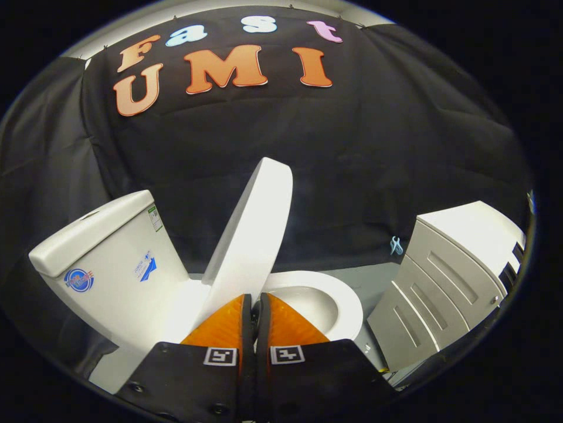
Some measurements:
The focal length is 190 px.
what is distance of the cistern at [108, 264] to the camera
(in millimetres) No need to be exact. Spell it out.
Two hundred thirty-three millimetres
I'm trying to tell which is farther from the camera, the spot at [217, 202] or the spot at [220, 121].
The spot at [217, 202]
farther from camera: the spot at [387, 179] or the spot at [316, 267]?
The spot at [316, 267]
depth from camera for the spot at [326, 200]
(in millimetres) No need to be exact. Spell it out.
One thousand one hundred eighteen millimetres
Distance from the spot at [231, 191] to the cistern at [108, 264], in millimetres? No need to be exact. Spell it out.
Eight hundred forty millimetres
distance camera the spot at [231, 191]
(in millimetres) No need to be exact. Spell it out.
One thousand thirty-four millimetres
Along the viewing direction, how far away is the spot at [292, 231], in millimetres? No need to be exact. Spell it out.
One thousand one hundred eighty-seven millimetres
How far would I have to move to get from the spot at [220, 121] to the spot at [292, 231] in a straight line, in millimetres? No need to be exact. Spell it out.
Eight hundred forty-nine millimetres
